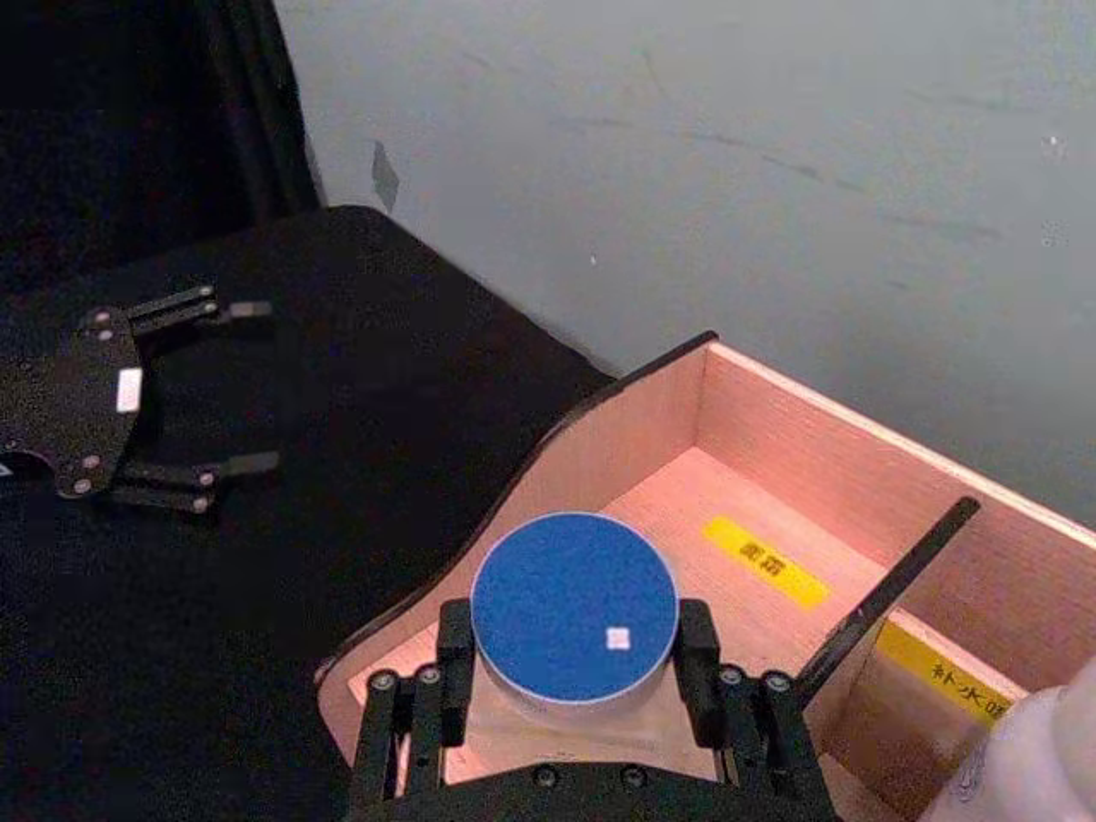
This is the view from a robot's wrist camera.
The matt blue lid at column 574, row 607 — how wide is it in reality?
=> 4.5cm
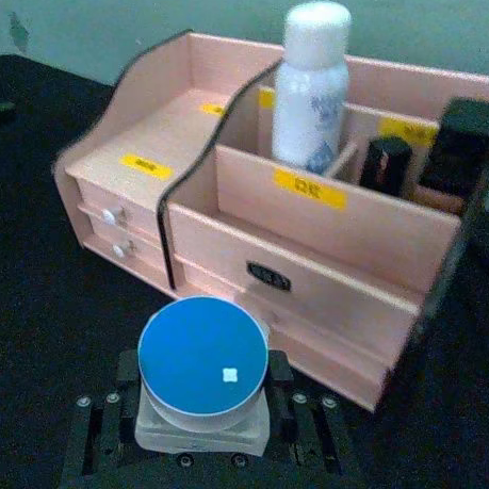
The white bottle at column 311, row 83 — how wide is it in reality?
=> 4.3cm
